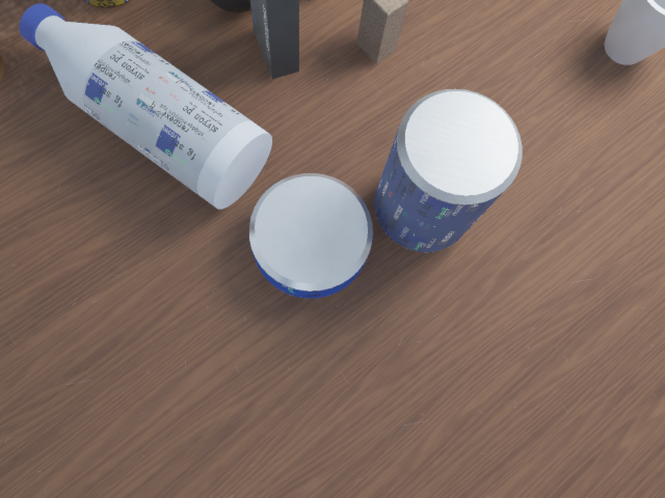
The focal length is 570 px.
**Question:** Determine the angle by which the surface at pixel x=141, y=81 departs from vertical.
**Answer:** approx. 89°

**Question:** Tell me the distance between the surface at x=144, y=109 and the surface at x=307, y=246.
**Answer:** approx. 140 mm

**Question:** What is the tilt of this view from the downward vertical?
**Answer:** approx. 16°

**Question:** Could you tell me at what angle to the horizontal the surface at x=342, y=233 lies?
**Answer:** approx. 0°

